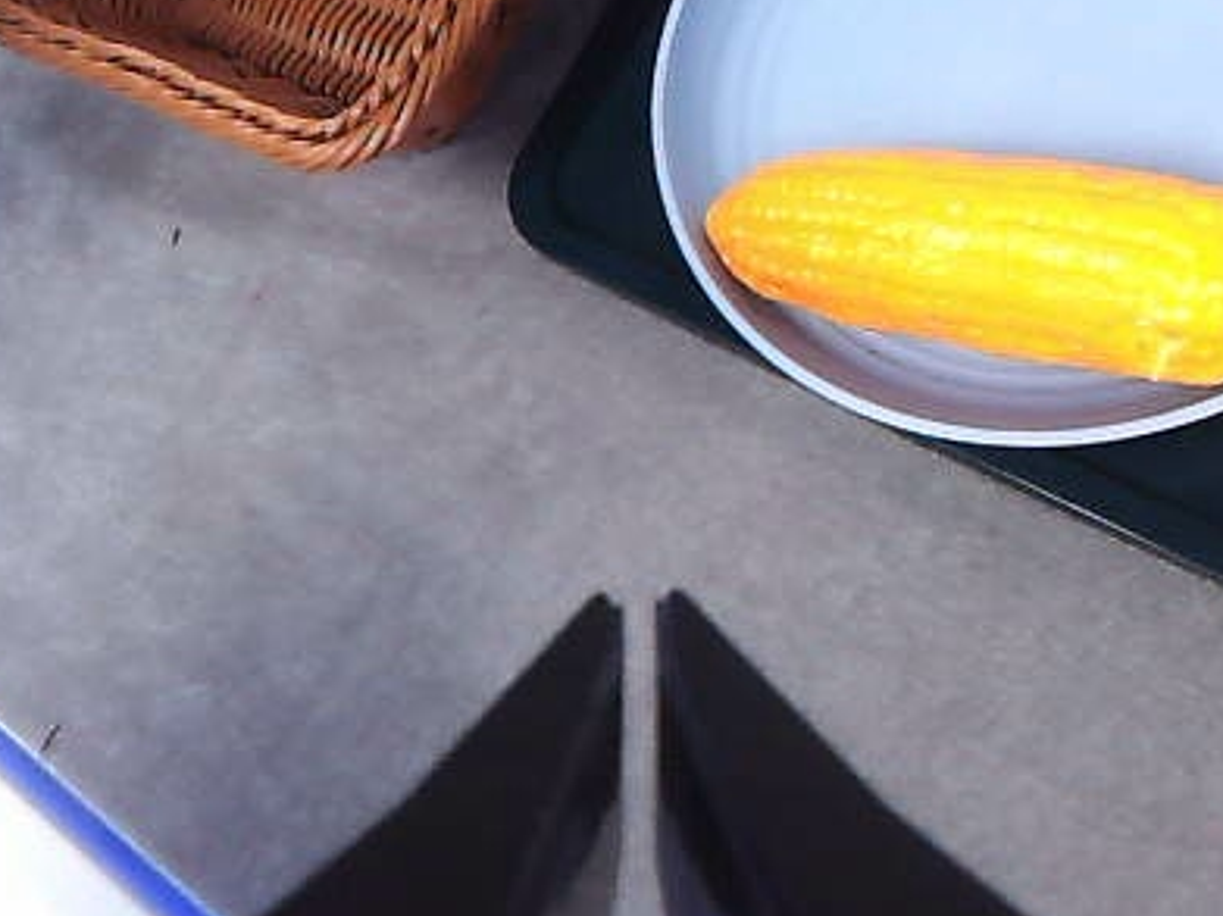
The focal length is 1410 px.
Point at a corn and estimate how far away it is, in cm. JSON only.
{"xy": [1049, 261], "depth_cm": 29.7}
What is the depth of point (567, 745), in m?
0.091
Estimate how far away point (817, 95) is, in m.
0.377
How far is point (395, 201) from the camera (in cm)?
43.1
